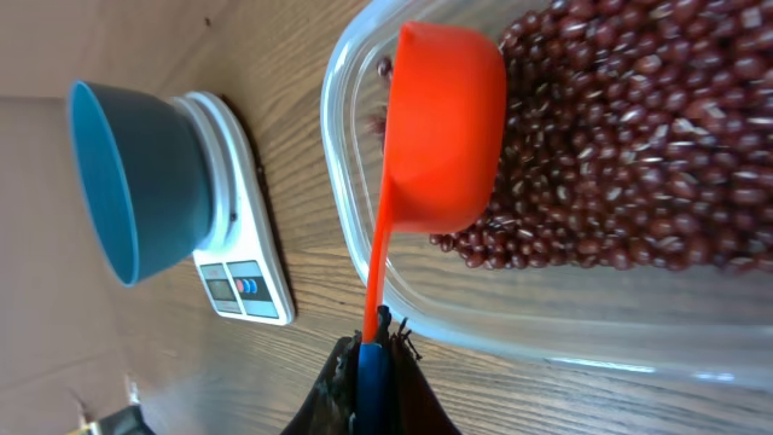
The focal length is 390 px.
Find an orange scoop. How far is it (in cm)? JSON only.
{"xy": [449, 80], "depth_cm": 10.2}
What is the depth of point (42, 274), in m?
0.888
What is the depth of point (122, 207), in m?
0.387
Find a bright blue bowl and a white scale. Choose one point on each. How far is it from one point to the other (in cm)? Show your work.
Bright blue bowl: at (135, 144), depth ≈ 26.5 cm
White scale: at (234, 255), depth ≈ 35.5 cm
Gap across the image ≈ 9.2 cm
Depth gap = 35.5 - 26.5 = 9.0 cm
Straight-line distance = sqrt(gap across the image^2 + depth gap^2) = sqrt(9.2^2 + 9.0^2) = 12.9 cm
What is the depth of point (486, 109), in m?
0.104
